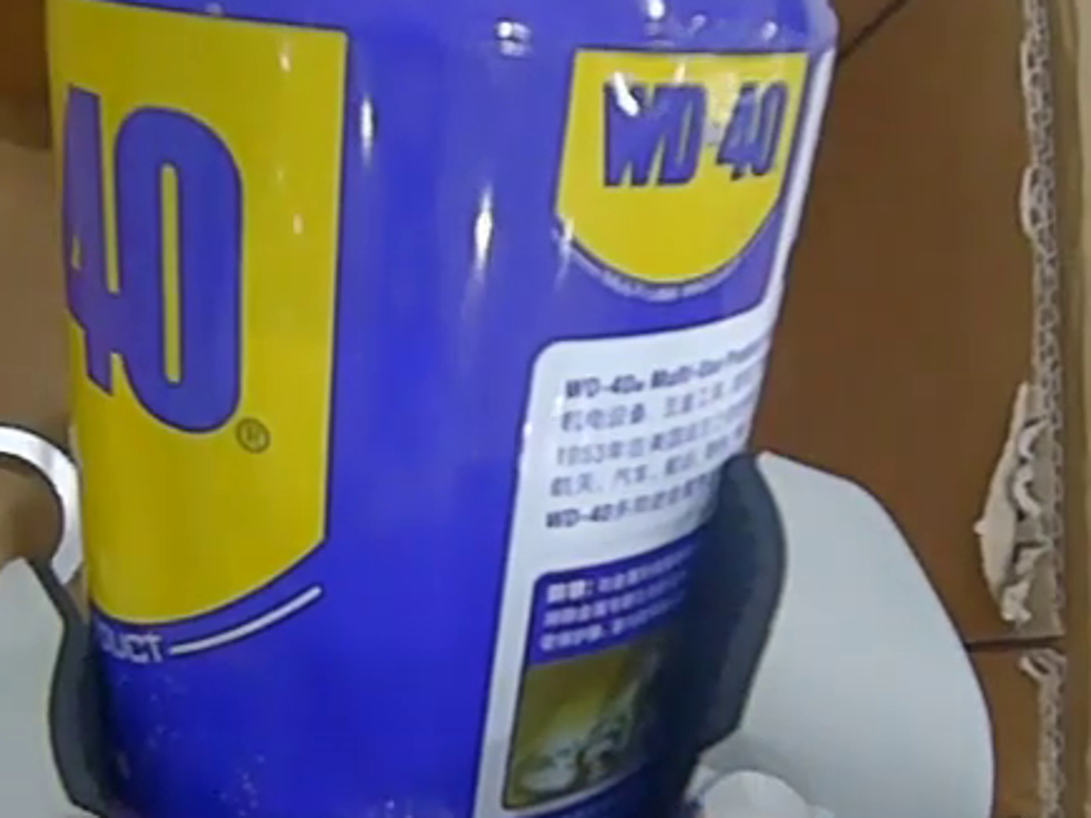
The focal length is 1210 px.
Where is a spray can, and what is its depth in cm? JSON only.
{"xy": [425, 294], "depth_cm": 8.5}
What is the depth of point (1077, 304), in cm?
21.3
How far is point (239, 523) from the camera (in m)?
0.096
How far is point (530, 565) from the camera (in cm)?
9.6
